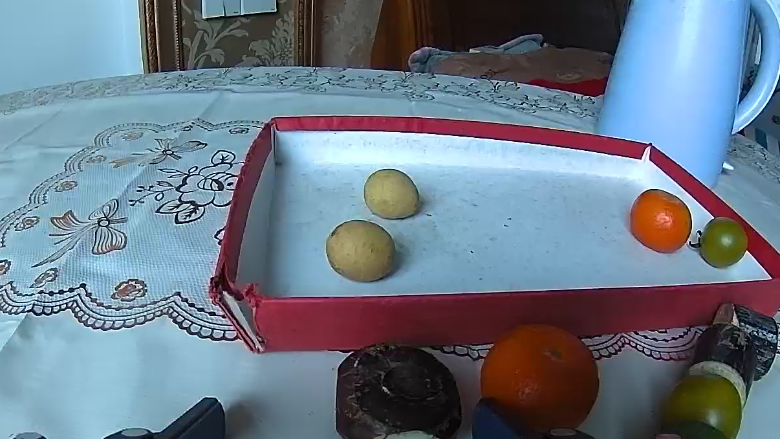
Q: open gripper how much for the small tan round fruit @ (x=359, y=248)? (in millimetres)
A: Close to 31mm.
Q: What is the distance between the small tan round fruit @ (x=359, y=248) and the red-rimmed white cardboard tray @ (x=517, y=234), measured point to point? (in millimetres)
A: approx 110mm
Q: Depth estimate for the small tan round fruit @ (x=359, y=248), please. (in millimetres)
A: Close to 214mm.
